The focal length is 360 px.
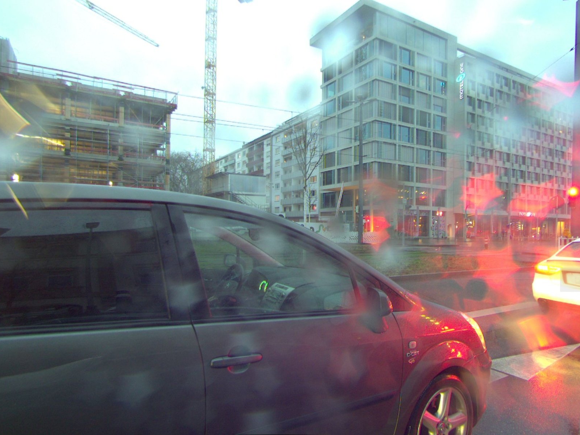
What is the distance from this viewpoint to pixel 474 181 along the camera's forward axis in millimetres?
66367

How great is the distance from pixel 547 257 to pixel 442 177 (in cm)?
6367

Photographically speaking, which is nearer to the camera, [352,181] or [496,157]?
[352,181]

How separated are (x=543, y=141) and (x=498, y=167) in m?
18.8

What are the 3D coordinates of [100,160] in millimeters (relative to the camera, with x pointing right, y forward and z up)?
(-21180, 39245, 6183)

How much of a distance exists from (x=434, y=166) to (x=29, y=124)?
192ft

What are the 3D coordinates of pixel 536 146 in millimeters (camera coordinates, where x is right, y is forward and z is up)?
(52364, 77914, 14494)

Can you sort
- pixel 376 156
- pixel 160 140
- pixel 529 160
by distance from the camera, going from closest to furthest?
pixel 160 140 → pixel 376 156 → pixel 529 160

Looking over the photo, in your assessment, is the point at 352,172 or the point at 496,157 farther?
the point at 496,157

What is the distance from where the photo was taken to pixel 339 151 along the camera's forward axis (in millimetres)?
62701

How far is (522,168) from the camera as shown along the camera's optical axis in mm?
74839

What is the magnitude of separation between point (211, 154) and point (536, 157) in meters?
68.1

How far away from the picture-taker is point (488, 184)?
6896 centimetres

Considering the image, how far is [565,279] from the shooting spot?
5447 mm

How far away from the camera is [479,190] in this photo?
66981 millimetres

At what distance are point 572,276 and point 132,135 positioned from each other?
43.3 meters

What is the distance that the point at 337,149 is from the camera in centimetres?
6307

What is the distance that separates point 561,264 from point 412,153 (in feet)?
191

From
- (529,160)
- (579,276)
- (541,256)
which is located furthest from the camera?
(529,160)

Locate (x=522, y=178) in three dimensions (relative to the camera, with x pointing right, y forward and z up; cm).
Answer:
(4751, 7490, 760)

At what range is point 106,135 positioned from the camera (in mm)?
39445

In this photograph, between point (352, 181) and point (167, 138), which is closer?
point (167, 138)

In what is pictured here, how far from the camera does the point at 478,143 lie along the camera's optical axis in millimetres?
66611
